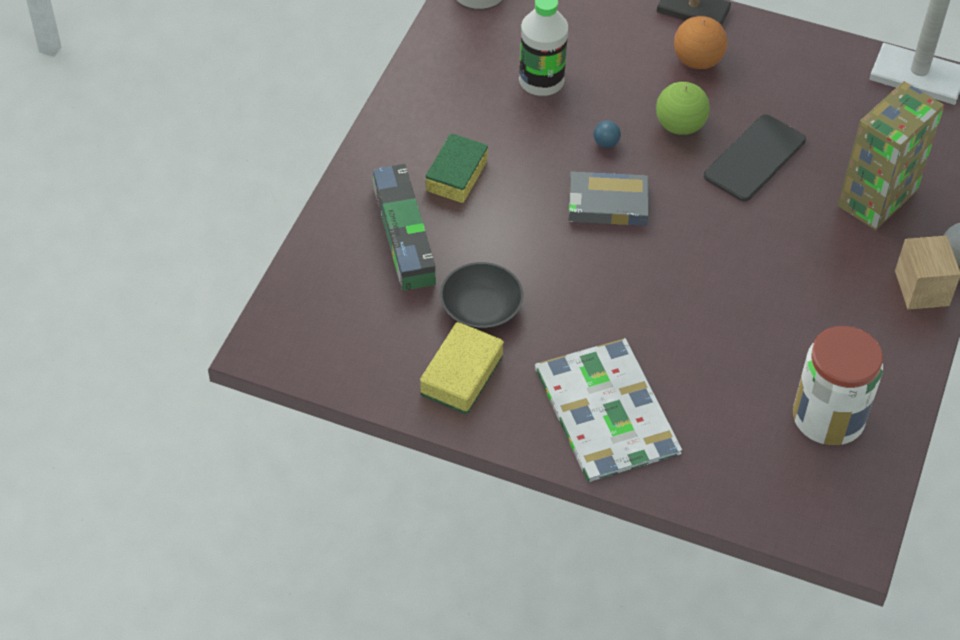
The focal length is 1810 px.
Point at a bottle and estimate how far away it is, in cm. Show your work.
Location: (543, 49)
Edges: (521, 46), (566, 48)
Apparent size = sqrt((566 - 521)**2 + (48 - 46)**2) = 45 px
Actual size ~ 6.2 cm
Depth = focal length * actual size / apparent size = 1810 * 6.2 / 45 = 249.4 cm
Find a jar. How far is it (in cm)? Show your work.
Location: (838, 385)
Edges: (819, 441), (856, 328)
Apparent size = sqrt((856 - 819)**2 + (441 - 328)**2) = 119 px
Actual size ~ 14.9 cm
Depth = focal length * actual size / apparent size = 1810 * 14.9 / 119 = 226.6 cm
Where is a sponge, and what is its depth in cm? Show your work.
Location: (456, 167)
Edges: (437, 156), (476, 178)
Apparent size = sqrt((476 - 437)**2 + (178 - 156)**2) = 45 px
Actual size ~ 6.2 cm
Depth = focal length * actual size / apparent size = 1810 * 6.2 / 45 = 249.4 cm
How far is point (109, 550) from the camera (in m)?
3.08
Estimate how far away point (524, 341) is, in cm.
228.4
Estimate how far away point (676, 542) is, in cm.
311.1
